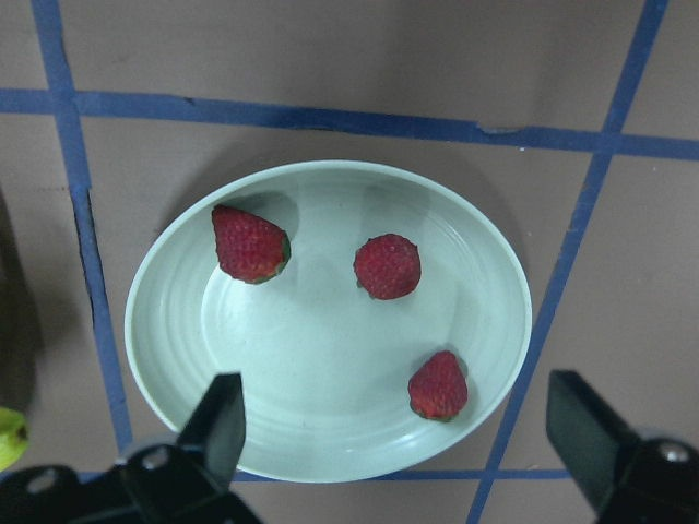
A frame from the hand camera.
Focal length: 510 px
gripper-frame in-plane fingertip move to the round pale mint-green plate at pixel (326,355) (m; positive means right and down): -0.03, 0.04
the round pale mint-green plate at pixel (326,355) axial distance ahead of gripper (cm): 11
